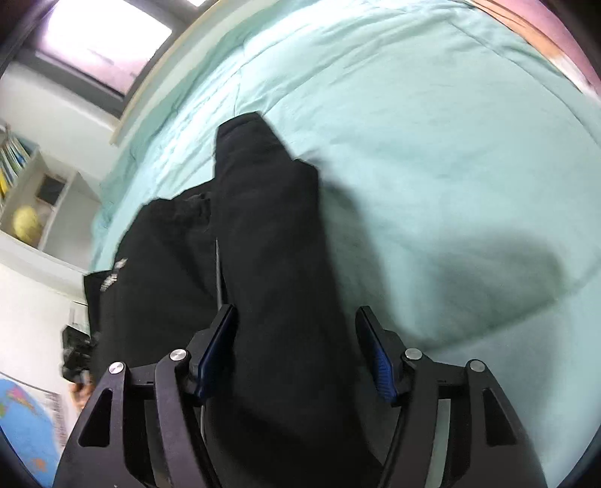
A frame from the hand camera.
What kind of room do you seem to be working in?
It looks like a bedroom, with a bed in front of the gripper.

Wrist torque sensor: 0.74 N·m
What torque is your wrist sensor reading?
The wrist torque sensor reads 0.74 N·m.

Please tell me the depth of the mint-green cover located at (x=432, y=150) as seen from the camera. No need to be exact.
13 centimeters

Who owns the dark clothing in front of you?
Can't tell from the photo.

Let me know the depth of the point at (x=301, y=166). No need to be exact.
14 centimeters

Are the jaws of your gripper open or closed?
The gripper's jaws are open.

